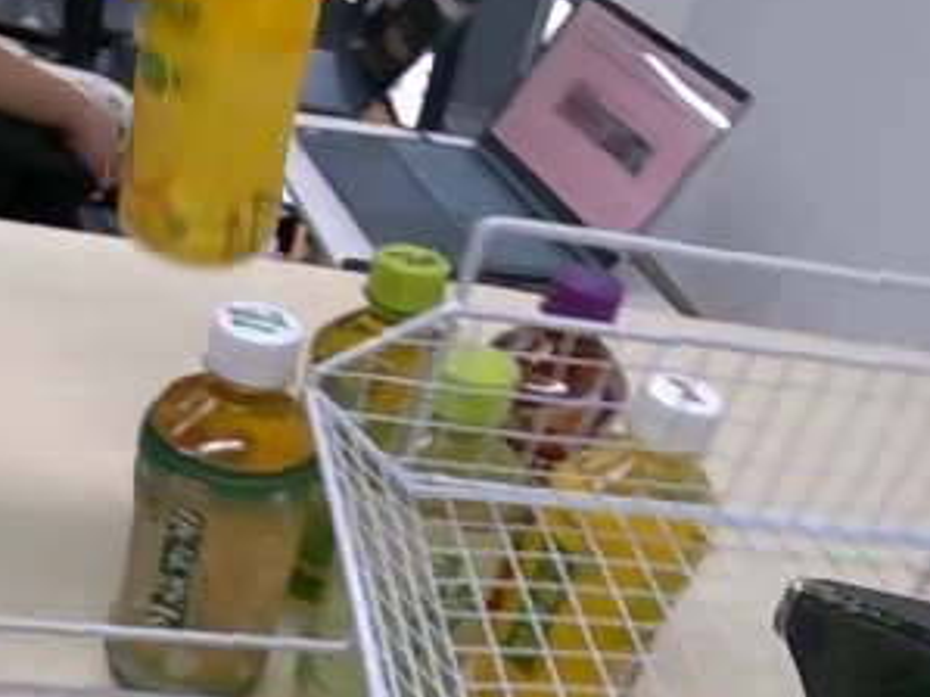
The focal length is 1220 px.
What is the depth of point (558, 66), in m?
1.25
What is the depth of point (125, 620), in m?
0.43
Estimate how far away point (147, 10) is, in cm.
38.7
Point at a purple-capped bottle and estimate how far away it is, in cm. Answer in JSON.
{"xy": [570, 399], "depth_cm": 37.6}
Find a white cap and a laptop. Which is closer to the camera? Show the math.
White cap: at (253, 337), depth: about 36.8 cm
Laptop: at (611, 119), depth: about 117.1 cm
Depths: 36.8 < 117.1
Closer to the camera: white cap
